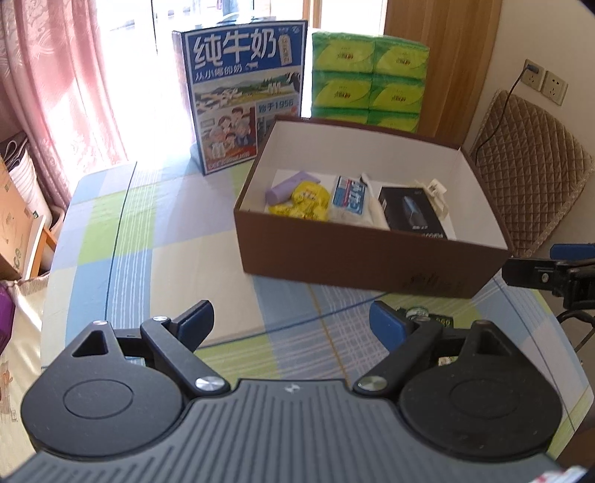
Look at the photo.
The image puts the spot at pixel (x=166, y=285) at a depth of 0.36 m.
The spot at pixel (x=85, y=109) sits 1.00 m from the camera.
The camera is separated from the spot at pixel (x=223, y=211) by 0.45 m.
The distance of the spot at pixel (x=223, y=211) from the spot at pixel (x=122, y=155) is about 1.22 m.
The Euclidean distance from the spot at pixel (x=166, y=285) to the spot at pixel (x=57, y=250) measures 0.26 m.
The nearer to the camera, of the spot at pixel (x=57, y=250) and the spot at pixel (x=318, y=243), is the spot at pixel (x=318, y=243).
